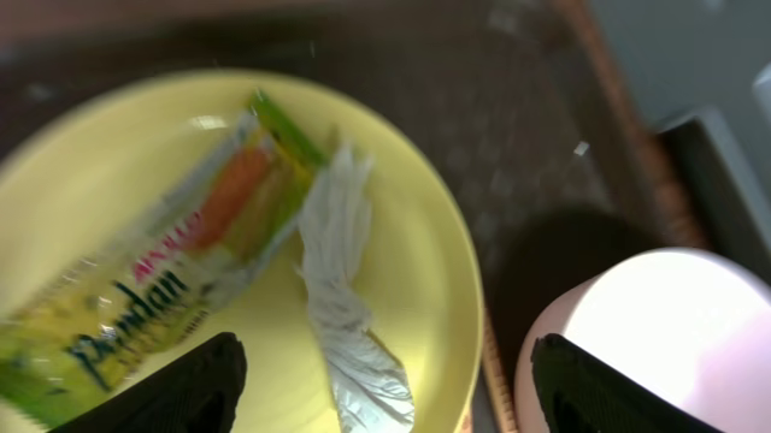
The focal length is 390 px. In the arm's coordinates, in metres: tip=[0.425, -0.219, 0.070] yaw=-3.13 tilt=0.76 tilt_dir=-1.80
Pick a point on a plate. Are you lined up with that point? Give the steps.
Plate: at (94, 167)
Where the gripper would land if it went straight down: (353, 345)
Gap right in the picture: about -0.100 m
Gap up in the picture: about 0.063 m
Picture right, in the arm's axes = (cos(yaw), sin(yaw)) = (cos(-3.13), sin(-3.13)) = (-1.000, -0.012)
Picture up, in the arm's axes = (-sin(yaw), cos(yaw)) = (0.012, -1.000)
Move = gap right * picture right + gap up * picture up = -0.100 * (-1.000, -0.012) + 0.063 * (0.012, -1.000) = (0.101, -0.062) m
Target = tip + move = (0.425, -0.219) + (0.101, -0.062) = (0.526, -0.281) m
Distance to move = sqrt(0.101^2 + (-0.062)^2) = 0.119 m
Lined up (within 0.02 m)? 0.119 >= 0.02, so no
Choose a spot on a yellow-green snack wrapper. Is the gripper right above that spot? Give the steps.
Yellow-green snack wrapper: at (137, 292)
Where the gripper would land if it went straight down: (353, 345)
Gap right in the picture: about -0.081 m
Gap up in the picture: about 0.018 m
Picture right, in the arm's axes = (cos(yaw), sin(yaw)) = (cos(-3.13), sin(-3.13)) = (-1.000, -0.012)
Picture up, in the arm's axes = (-sin(yaw), cos(yaw)) = (0.012, -1.000)
Move = gap right * picture right + gap up * picture up = -0.081 * (-1.000, -0.012) + 0.018 * (0.012, -1.000) = (0.081, -0.017) m
Target = tip + move = (0.425, -0.219) + (0.081, -0.017) = (0.506, -0.236) m
Distance to move = sqrt(0.081^2 + (-0.017)^2) = 0.083 m
Lined up (within 0.02 m)? 0.083 >= 0.02, so no
